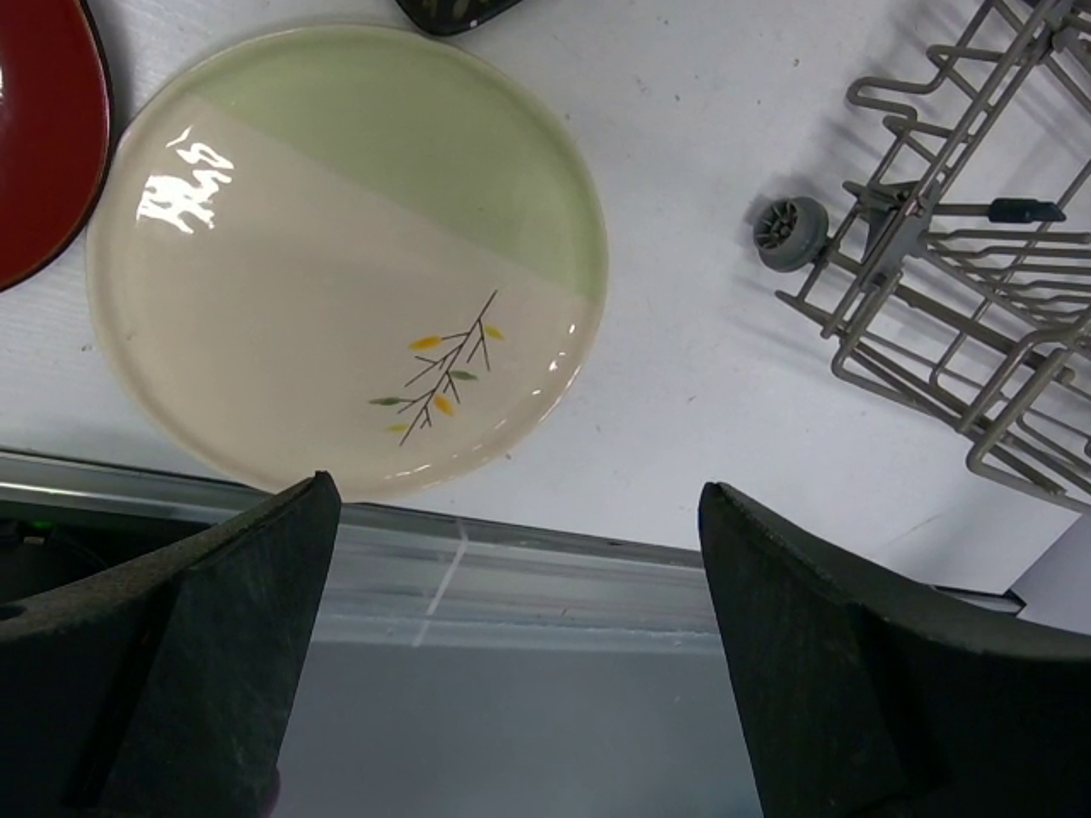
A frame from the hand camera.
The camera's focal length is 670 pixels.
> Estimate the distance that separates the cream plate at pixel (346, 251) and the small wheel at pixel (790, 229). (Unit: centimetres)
Straight line: 20cm.
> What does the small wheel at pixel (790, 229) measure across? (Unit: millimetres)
Roughly 33mm.
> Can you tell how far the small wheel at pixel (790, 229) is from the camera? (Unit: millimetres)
It's 305mm away.
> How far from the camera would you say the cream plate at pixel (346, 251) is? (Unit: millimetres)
That's 270mm.
